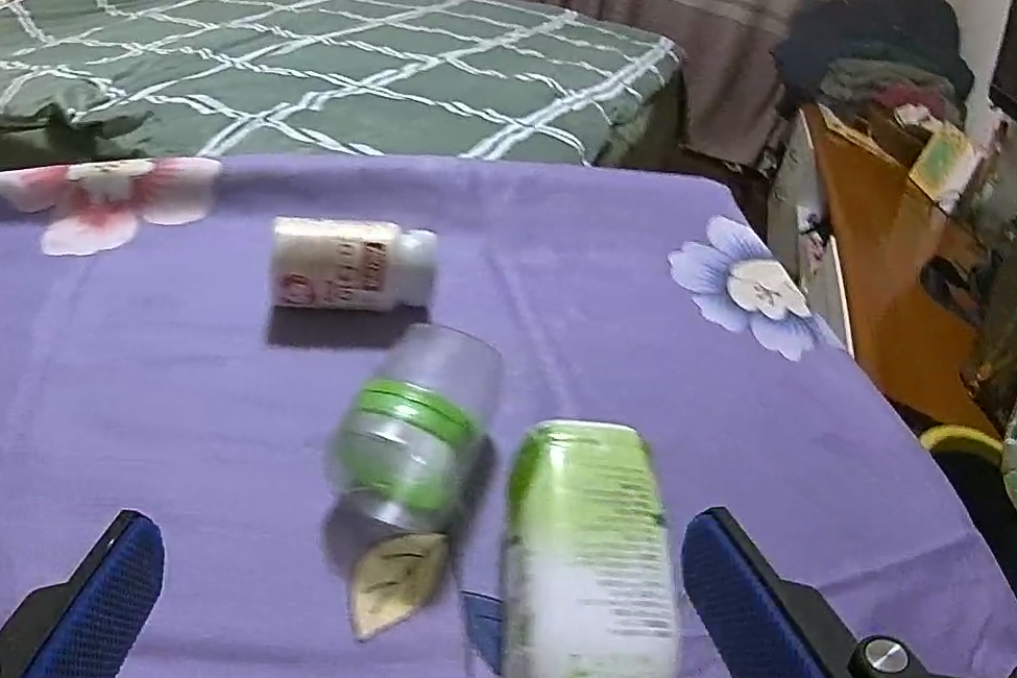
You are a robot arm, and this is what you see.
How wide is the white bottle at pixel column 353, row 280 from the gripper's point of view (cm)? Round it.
5 centimetres
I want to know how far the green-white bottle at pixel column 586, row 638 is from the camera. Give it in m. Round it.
0.16 metres
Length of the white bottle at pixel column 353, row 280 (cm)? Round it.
8 centimetres
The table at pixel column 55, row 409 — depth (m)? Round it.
0.27 metres
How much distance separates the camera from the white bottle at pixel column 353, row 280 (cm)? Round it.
32 centimetres
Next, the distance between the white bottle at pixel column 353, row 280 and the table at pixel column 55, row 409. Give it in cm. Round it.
16 centimetres
